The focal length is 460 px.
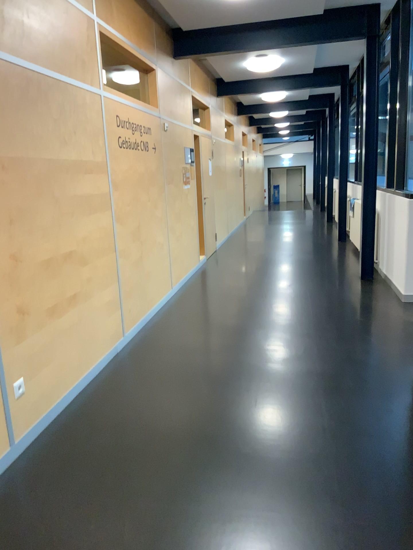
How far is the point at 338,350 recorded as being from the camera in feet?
12.0

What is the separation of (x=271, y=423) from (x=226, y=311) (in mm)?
2269

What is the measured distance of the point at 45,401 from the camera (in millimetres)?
2676

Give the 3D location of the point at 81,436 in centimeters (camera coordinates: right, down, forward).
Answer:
(-70, 95, 260)

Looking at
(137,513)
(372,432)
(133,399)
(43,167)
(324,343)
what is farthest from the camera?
(324,343)

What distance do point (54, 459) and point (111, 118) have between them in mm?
2604

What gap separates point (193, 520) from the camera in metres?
1.93

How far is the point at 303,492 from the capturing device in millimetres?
2062

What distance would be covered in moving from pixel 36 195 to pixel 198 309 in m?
2.67

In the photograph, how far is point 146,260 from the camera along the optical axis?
457 cm

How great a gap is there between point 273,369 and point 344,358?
0.57 m

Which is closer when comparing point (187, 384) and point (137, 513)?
point (137, 513)

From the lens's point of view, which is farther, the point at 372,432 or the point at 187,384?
the point at 187,384

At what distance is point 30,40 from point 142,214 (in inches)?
78.1

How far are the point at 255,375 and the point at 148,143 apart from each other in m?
2.64

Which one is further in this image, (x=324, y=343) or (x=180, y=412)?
(x=324, y=343)

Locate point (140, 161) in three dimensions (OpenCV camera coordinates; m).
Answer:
(-0.63, -1.03, 4.38)

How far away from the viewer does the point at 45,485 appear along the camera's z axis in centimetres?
220

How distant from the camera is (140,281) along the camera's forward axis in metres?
4.41

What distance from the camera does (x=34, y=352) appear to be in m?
2.58

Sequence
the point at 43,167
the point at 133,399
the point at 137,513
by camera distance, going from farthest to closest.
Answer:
the point at 133,399 > the point at 43,167 > the point at 137,513

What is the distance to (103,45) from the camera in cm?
372

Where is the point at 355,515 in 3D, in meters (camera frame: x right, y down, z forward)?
(0.62, 1.03, 1.90)
